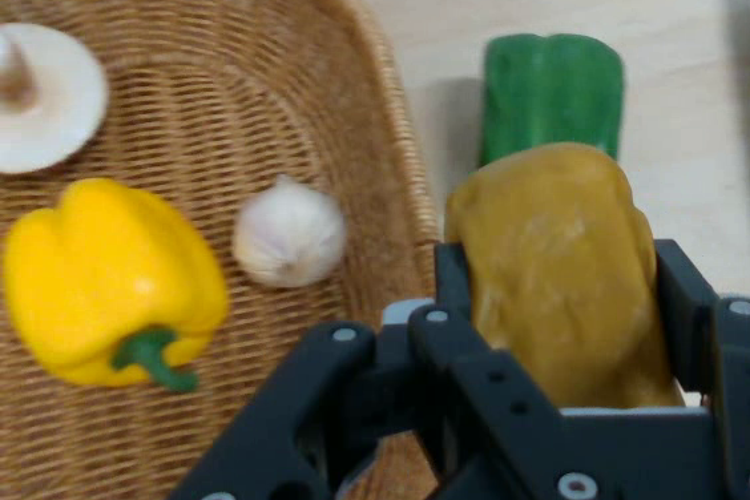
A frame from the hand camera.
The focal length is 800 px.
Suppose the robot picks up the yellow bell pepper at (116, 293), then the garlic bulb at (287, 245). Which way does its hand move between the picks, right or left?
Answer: right
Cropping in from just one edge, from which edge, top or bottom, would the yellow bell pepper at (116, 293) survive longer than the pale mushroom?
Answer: top
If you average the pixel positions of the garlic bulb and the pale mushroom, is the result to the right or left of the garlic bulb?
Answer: left
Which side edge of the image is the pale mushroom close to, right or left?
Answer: left
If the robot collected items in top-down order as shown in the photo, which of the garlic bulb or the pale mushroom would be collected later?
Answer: the garlic bulb
